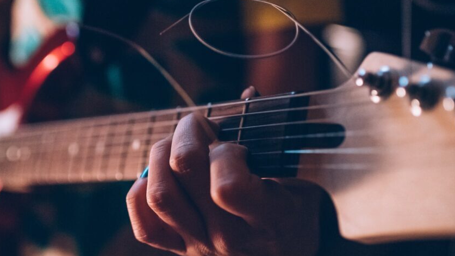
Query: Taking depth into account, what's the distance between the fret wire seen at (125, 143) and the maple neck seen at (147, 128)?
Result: around 0.035 m
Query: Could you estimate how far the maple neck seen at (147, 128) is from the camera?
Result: around 0.467 m
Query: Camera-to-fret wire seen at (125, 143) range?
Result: around 0.495 m
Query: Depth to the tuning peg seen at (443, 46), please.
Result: around 0.335 m
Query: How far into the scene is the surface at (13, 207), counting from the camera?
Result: around 0.764 m
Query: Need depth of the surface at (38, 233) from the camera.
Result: around 0.763 m
